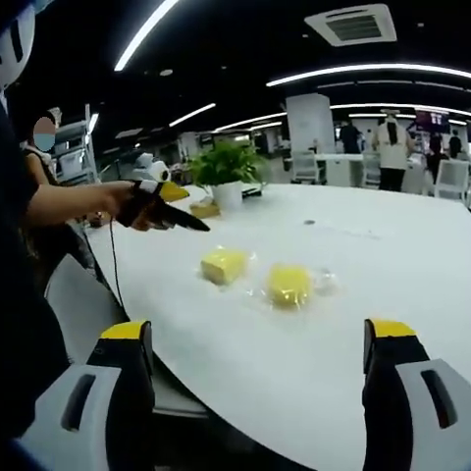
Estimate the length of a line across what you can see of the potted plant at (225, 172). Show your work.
Actual size ≈ 26.2 cm
Endpoints: (211, 187), (251, 147)
Size in the image = √((251 - 211)² + (187 - 147)²) = 57 px
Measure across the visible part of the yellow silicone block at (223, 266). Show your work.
Actual size ≈ 10.3 cm
Endpoints: (201, 266), (245, 266)
Size in the image = 245 - 201 = 44 px
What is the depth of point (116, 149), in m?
4.527
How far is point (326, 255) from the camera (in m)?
0.489
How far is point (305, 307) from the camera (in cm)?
34.4
